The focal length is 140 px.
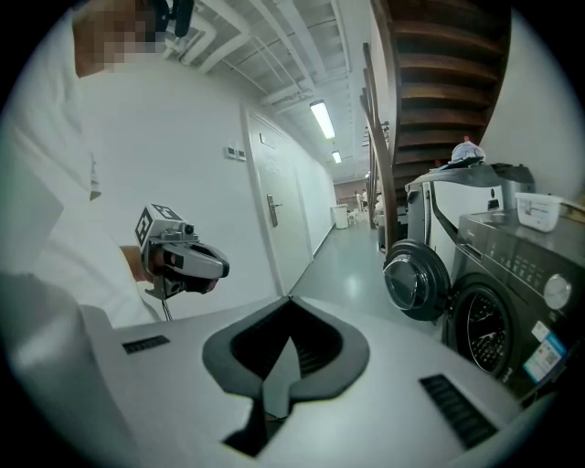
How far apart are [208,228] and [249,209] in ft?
1.36

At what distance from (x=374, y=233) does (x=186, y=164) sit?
3.72m

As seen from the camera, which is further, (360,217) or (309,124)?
(360,217)

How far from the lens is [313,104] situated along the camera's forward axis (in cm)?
140.2

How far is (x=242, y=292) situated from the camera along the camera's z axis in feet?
3.05

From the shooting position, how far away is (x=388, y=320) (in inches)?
34.19

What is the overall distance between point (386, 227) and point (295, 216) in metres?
1.24

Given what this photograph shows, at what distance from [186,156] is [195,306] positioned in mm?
842

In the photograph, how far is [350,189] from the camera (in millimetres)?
4311

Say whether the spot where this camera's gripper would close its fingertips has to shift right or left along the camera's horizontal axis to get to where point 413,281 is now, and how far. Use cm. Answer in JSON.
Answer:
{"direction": "right", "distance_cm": 59.0}

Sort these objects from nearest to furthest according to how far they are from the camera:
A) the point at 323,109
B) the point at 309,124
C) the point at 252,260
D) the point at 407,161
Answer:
the point at 252,260 < the point at 407,161 < the point at 323,109 < the point at 309,124

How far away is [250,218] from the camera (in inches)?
43.42

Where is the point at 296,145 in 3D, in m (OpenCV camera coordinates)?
(0.062, -1.582, 2.272)

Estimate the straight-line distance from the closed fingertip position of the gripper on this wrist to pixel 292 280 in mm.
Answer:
1609

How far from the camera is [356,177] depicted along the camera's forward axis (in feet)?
13.41

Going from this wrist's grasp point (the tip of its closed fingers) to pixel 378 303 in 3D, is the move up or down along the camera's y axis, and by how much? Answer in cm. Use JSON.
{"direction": "down", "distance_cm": 61.2}

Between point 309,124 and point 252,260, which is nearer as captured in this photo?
point 252,260

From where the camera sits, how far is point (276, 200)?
1.49 meters

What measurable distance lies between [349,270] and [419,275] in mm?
1368

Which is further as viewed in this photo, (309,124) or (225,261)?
(309,124)

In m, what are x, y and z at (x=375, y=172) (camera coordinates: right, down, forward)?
(1.479, -1.086, 2.159)

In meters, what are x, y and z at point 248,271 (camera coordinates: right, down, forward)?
(-0.347, 0.298, 1.013)

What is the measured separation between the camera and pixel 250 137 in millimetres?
1118

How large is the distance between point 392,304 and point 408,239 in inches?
30.57

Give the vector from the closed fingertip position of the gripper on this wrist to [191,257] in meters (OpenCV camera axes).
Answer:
(-0.130, -0.020, 0.053)

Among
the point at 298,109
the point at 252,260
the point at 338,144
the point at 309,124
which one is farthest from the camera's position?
the point at 338,144

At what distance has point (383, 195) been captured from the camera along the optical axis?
5.150ft
